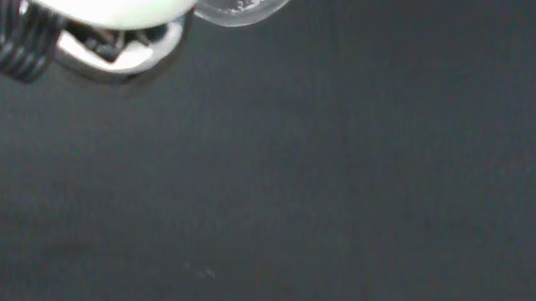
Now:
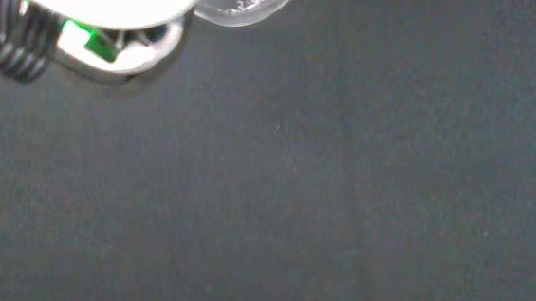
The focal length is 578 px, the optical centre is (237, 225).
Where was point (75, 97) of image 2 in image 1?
[153, 101]
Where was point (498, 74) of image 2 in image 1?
[458, 96]
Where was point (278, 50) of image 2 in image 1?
[296, 74]
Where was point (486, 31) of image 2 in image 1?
[450, 65]
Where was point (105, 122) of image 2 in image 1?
[175, 118]
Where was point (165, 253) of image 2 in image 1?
[219, 207]
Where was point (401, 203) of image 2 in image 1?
[386, 182]
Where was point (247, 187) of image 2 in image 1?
[275, 166]
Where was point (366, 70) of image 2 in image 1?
[361, 90]
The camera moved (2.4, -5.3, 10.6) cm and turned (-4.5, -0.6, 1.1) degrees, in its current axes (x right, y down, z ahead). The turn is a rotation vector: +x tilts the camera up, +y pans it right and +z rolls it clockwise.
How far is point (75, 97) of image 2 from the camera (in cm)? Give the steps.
Same point in image 1: (153, 101)
Lens distortion: small
Without the rotation = (153, 101) rotated by (4.5, 0.6, -1.1) degrees = (155, 54)
Shift in x = 155 − 75 = 80 px
Pixels from centre = 155 − 237 = -82 px
Depth = (focal length × move right − pixels from centre × move ahead) / shift = (578 × 2.4 − (-82) × 10.6) / 80 = (1387.2 − (-869.2)) / 80 = 2256.4 / 80 = 28.2 cm
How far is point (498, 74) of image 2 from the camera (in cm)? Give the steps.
Same point in image 1: (458, 96)
Lens distortion: small
Without the rotation = (458, 96) rotated by (4.5, 0.6, -1.1) degrees = (467, 42)
Shift in y = 42 − 74 = -32 px
Pixels from centre = 42 − 225 = -183 px
Depth = (focal length × move down − pixels from centre × move ahead) / shift = (578 × (-5.3) − (-183) × 10.6) / (-32) = (-3063.4 − (-1939.8)) / (-32) = -1123.6 / (-32) = 35.1 cm
